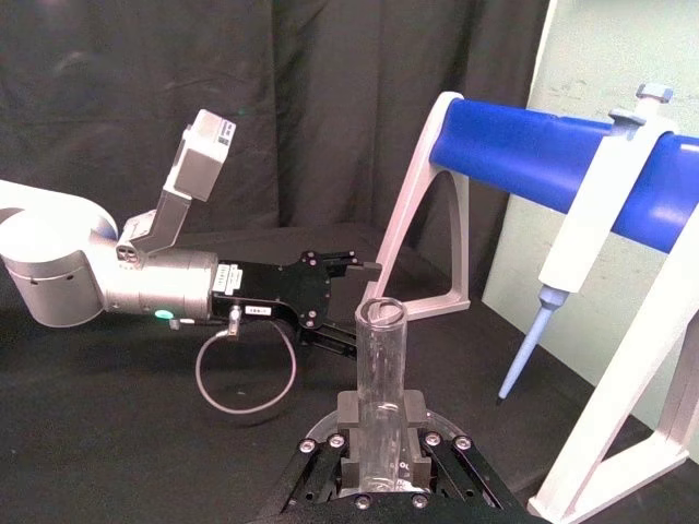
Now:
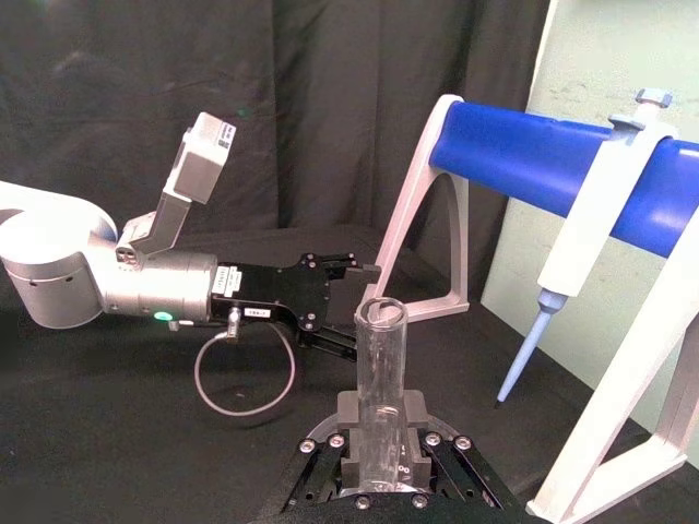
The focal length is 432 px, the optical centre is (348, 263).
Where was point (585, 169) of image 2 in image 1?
[586, 165]
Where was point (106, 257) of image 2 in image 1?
[107, 255]
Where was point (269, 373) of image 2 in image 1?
[270, 371]
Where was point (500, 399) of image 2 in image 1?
[501, 396]
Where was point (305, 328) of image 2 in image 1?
[306, 325]
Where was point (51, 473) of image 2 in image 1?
[53, 471]
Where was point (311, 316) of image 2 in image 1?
[312, 313]
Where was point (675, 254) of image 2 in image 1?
[676, 251]
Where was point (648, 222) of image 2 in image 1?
[649, 218]
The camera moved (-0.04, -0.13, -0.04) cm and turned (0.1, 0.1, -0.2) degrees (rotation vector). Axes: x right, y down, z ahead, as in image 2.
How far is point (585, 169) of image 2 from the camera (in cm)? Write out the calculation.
Match in image 1: (586, 165)
Lens distortion: small
With the camera's turn undone = (586, 165) rotated by (-0.1, -0.1, 0.2) degrees = (585, 167)
Shift in y = 167 − 169 = -2 px, too small to triangulate
Depth ≈ 31.3 cm
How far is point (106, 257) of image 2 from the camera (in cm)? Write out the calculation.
Match in image 1: (107, 255)
Lens distortion: small
With the camera's turn undone = (107, 255) rotated by (-0.1, -0.1, 0.2) degrees = (106, 255)
Shift in y = 255 − 257 = -2 px, too small to triangulate
Depth ≈ 32.2 cm
